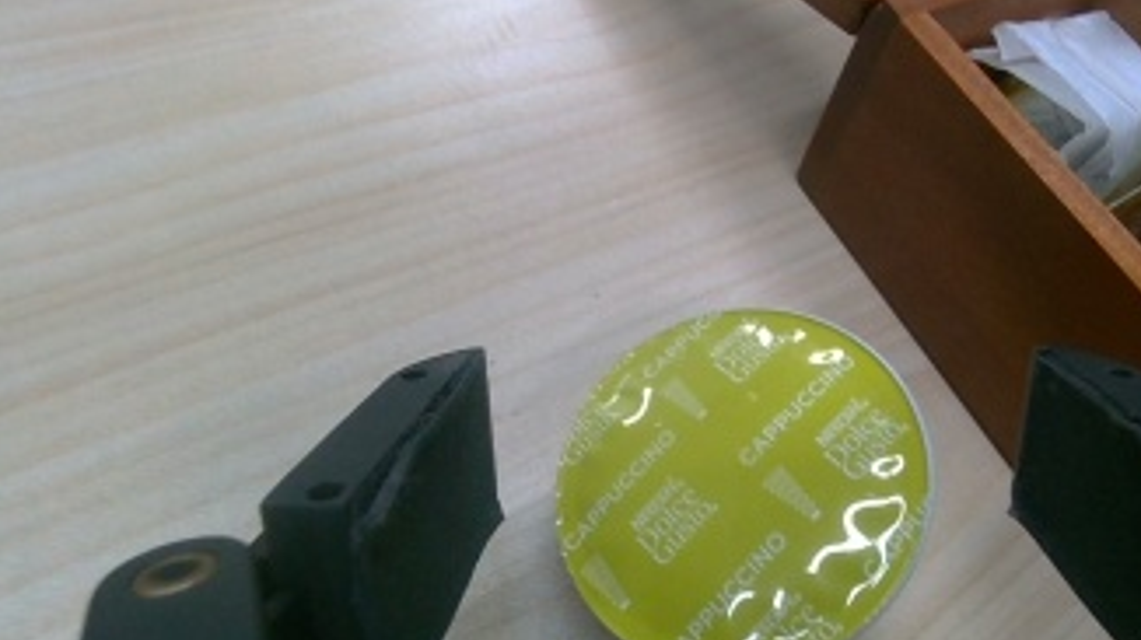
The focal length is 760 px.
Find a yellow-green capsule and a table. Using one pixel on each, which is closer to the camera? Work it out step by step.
Yellow-green capsule: pixel (743, 491), depth: about 10.7 cm
Table: pixel (204, 190), depth: about 15.0 cm
Comparison: 10.7 < 15.0
Answer: yellow-green capsule
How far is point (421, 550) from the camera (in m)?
0.075
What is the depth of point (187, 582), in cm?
6.1
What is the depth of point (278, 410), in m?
0.133
